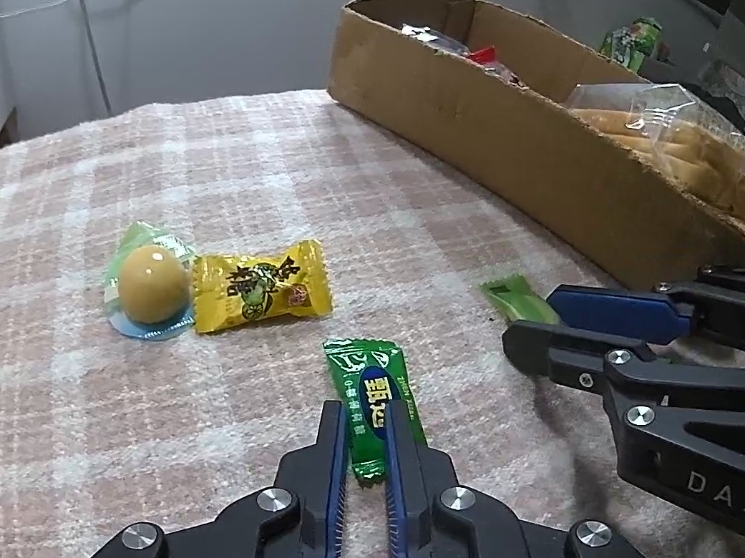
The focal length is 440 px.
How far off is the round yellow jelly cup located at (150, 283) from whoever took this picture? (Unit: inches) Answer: 5.1 in
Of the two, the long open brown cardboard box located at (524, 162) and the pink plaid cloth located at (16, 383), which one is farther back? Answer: the long open brown cardboard box
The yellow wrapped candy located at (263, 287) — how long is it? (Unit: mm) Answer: 46 mm
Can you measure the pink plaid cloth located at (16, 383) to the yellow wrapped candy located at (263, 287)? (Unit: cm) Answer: 9.4 cm
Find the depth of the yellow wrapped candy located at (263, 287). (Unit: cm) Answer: 14.0 cm
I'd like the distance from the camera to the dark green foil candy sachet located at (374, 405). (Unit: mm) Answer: 123 mm
